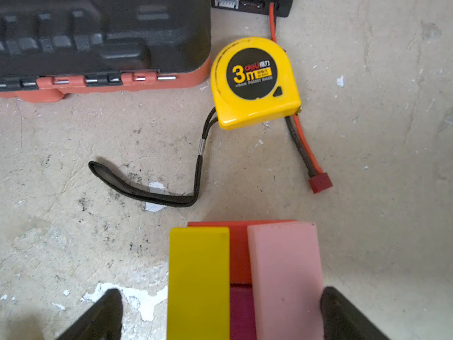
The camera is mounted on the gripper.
The yellow tape measure at x=255, y=90 and the pink block at x=284, y=244 differ in distance from the gripper's fingertips, and the farther object is the yellow tape measure.
Of the black tool case at x=6, y=29 and the yellow bar at x=198, y=248, the object farther from the gripper's fingertips is the black tool case.
